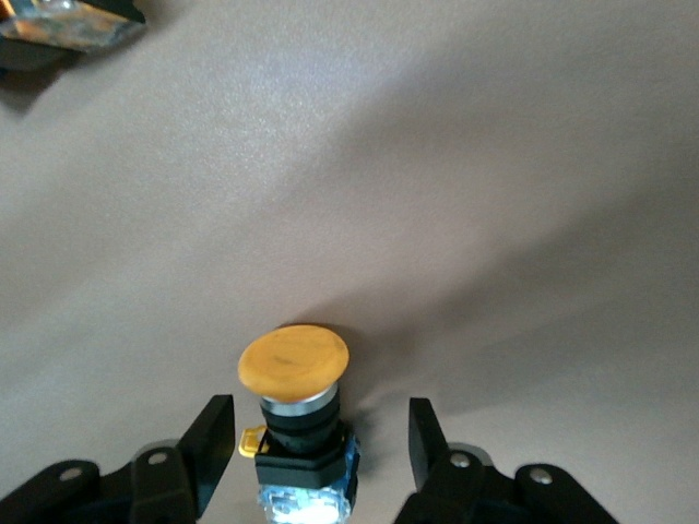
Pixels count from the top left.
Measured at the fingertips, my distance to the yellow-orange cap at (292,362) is 33 mm.
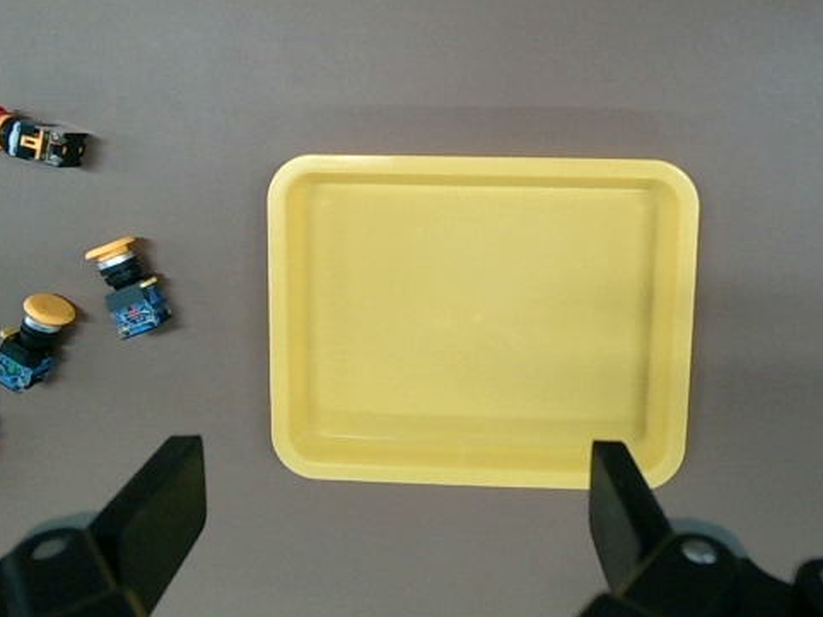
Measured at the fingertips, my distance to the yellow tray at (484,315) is 385 mm.
